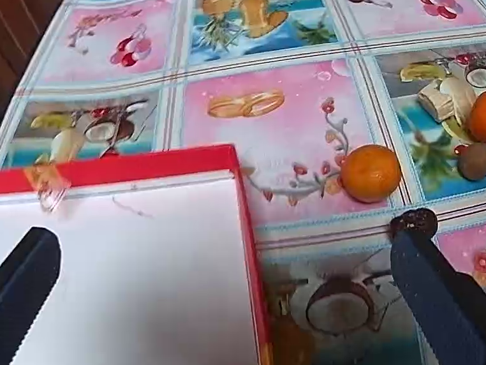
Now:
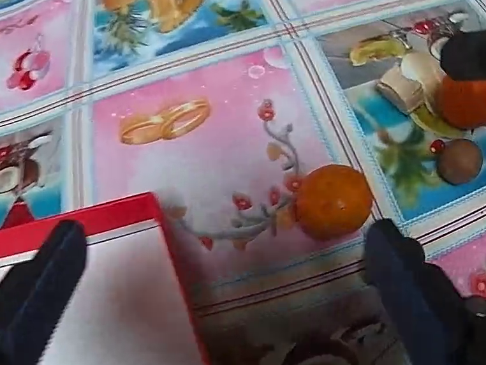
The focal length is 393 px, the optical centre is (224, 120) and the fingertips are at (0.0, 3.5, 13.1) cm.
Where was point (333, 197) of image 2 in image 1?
[370, 163]
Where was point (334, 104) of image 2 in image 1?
[382, 107]
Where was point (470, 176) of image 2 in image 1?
[483, 175]
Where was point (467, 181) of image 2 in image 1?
[481, 179]
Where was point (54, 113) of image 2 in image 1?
[151, 87]
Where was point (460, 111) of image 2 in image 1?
[485, 128]
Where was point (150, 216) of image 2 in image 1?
[228, 167]
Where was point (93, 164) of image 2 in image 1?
[181, 129]
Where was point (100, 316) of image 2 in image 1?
[176, 240]
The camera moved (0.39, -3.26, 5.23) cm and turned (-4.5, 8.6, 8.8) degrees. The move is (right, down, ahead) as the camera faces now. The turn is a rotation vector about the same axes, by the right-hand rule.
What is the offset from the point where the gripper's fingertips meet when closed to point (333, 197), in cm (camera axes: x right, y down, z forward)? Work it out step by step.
Same point in image 1: (370, 163)
Lens distortion: small
With the camera's turn undone = (370, 163) rotated by (4.5, -8.6, -8.8) degrees = (308, 114)
Shift in y = 114 - 197 = -83 px
Pixels from centre = 114 - 120 = -6 px
Depth = (focal length * move down - pixels from centre * move ahead) / shift = (393 * (-3.26) - (-6) * 5.23) / (-83) = (-1281.18 - (-31.38)) / (-83) = -1249.8 / (-83) = 15.1 cm
Right of the camera ~ 4.4 cm
Down from the camera ~ 3.1 cm
From the fingertips = (right, down, depth) - fingertips = (4.4, 3.1, 15.1) - (0.0, 3.5, 13.1) = (4.4, -0.4, 2.0) cm
If I closed now, would that point be between the fingertips? no
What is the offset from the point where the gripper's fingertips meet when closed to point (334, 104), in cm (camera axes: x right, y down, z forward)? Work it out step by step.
Same point in image 1: (382, 107)
Lens distortion: small
With the camera's turn undone = (382, 107) rotated by (4.5, -8.6, -8.8) degrees = (312, 59)
Shift in y = 59 - 104 = -45 px
Pixels from centre = 59 - 120 = -61 px
Depth = (focal length * move down - pixels from centre * move ahead) / shift = (393 * (-3.26) - (-61) * 5.23) / (-45) = (-1281.18 - (-319.03)) / (-45) = -962.15 / (-45) = 21.4 cm
Right of the camera ~ 6.2 cm
Down from the camera ~ -0.9 cm
From the fingertips = (right, down, depth) - fingertips = (6.2, -0.9, 21.4) - (0.0, 3.5, 13.1) = (6.2, -4.4, 8.3) cm
If I closed now, would that point be between the fingertips? no
